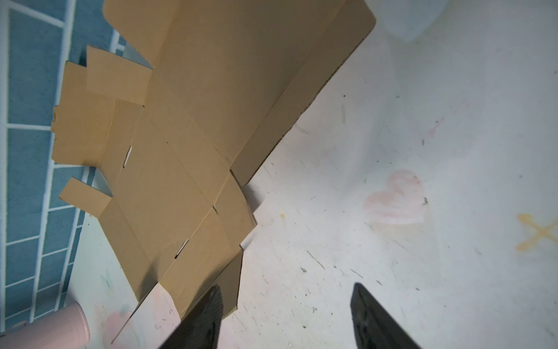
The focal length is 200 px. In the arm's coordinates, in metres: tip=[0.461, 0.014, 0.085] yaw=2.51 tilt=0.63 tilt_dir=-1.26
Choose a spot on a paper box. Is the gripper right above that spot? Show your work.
Paper box: at (179, 127)
Spot straight below the gripper: (326, 242)
Error right in the picture ≈ -0.169 m
Error up in the picture ≈ 0.093 m
Picture right, in the arm's axes = (cos(yaw), sin(yaw)) = (cos(2.51), sin(2.51)) = (-0.807, 0.590)
Picture up, in the arm's axes = (-sin(yaw), cos(yaw)) = (-0.590, -0.807)
Move = error right × picture right + error up × picture up = -0.169 × (-0.807, 0.590) + 0.093 × (-0.590, -0.807) = (0.082, -0.175) m
New position = tip + move = (0.461, 0.014) + (0.082, -0.175) = (0.543, -0.161) m
Distance to move = √(0.082² + (-0.175)²) = 0.193 m
Lined up (within 0.02 m)? 0.193 ≥ 0.02, so no
